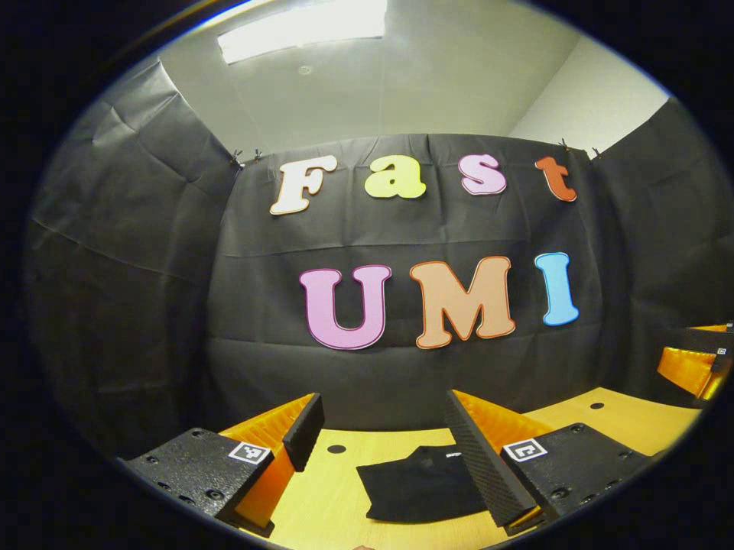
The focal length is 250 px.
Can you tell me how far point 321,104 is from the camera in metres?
1.54

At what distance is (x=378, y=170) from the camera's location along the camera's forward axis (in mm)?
868

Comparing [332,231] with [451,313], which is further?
[332,231]

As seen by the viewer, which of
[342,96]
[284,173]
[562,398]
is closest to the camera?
[562,398]

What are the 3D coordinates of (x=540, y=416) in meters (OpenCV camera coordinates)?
(0.538, 0.515, 0.490)

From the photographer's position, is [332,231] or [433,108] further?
[433,108]

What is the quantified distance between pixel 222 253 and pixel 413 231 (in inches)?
29.41

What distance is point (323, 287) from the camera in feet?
2.50

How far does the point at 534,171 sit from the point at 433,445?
1.17m

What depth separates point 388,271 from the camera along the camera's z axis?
2.454ft

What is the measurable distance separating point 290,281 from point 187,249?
0.42 metres

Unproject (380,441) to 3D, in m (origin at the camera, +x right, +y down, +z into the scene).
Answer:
(0.027, 0.532, 0.528)

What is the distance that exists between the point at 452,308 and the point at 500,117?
227.3 centimetres

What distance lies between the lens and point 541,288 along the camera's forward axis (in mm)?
646

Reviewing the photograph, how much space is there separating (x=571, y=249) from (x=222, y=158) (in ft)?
4.92

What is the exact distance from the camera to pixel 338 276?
767 millimetres

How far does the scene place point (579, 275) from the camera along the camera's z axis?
598 millimetres

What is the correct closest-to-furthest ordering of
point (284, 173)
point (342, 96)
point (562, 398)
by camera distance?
point (562, 398) < point (284, 173) < point (342, 96)

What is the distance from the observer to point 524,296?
2.146ft

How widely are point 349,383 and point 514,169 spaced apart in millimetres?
1078

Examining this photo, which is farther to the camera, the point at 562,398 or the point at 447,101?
the point at 447,101

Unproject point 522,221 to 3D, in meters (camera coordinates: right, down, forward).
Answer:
(0.538, -0.214, 0.701)

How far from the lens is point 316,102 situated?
151.3 centimetres
